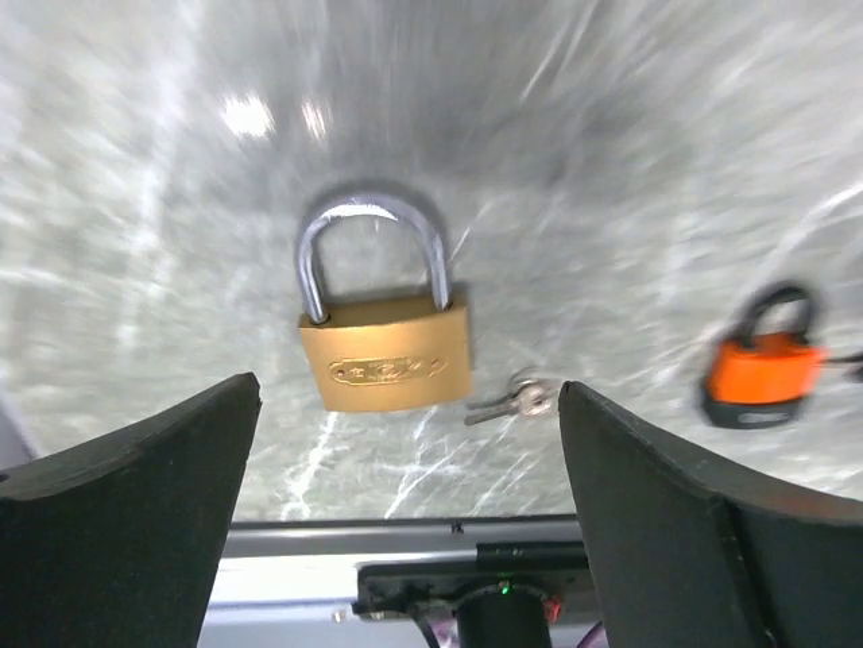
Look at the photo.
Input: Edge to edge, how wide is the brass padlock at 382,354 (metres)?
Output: about 0.06 m
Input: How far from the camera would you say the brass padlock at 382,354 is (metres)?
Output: about 0.21 m
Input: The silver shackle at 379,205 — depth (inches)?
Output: about 8 in
